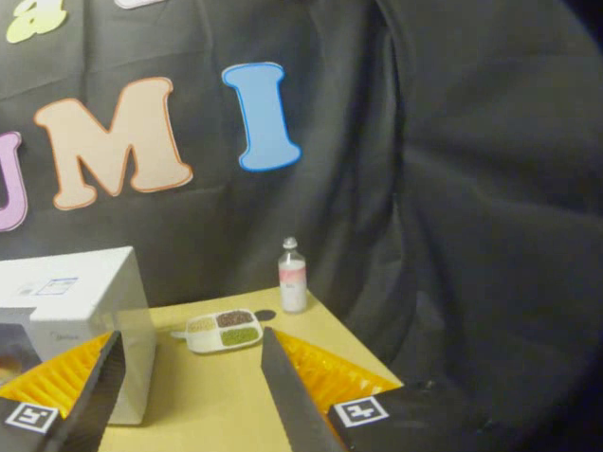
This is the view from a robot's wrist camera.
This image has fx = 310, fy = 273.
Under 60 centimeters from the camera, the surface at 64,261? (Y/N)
Y.
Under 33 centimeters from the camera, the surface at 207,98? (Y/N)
N.
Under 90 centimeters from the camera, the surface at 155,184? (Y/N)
Y.
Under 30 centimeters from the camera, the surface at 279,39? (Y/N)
N.
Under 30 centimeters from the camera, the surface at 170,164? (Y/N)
N.
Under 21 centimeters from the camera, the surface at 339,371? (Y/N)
Y.
